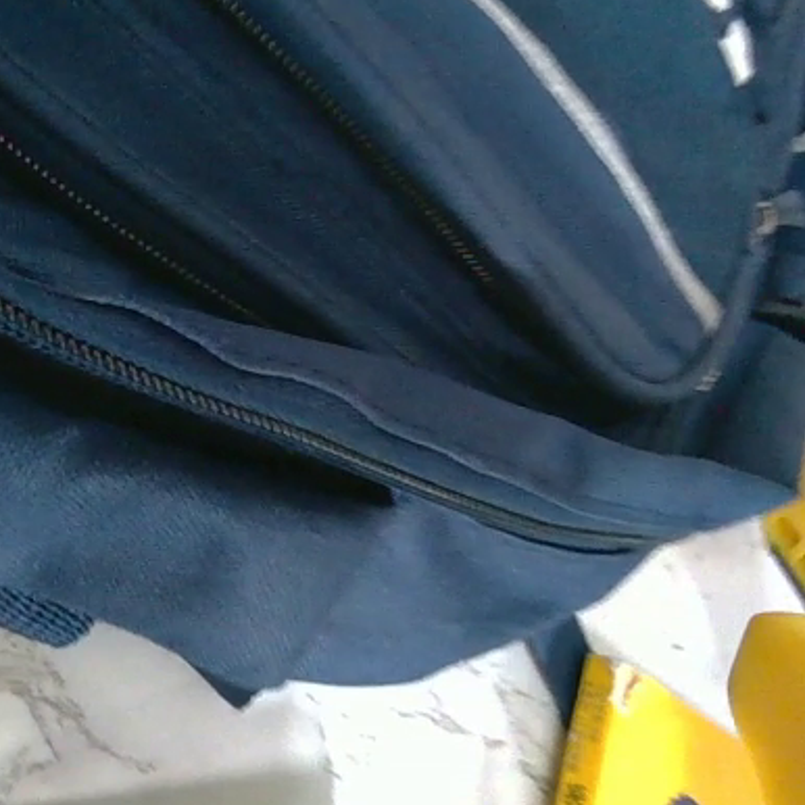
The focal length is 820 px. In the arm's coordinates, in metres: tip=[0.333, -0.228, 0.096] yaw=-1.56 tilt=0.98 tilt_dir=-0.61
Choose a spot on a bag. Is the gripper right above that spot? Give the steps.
Bag: pixel (278, 276)
Where the gripper would land: (147, 632)
Error right in the picture ~ 0.011 m
Error up in the picture ~ 0.056 m
Picture right, in the arm's axes = (cos(yaw), sin(yaw)) = (cos(-1.56), sin(-1.56)) = (0.011, -1.000)
Picture up, in the arm's axes = (-sin(yaw), cos(yaw)) = (1.000, 0.011)
Move = error right * picture right + error up * picture up = 0.011 * (0.011, -1.000) + 0.056 * (1.000, 0.011) = (0.056, -0.010) m
Target = tip + move = (0.333, -0.228) + (0.056, -0.010) = (0.389, -0.238) m
Length of the move = sqrt(0.056**2 + (-0.010)**2) = 0.057 m
Lined up (within 0.02 m)? 0.057 >= 0.02, so no
